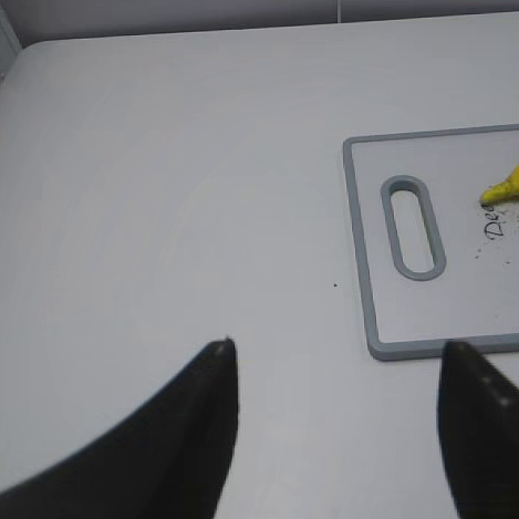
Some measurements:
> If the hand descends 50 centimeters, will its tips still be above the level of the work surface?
no
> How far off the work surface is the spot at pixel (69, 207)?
0.0 centimeters
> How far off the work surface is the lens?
33.6 centimeters
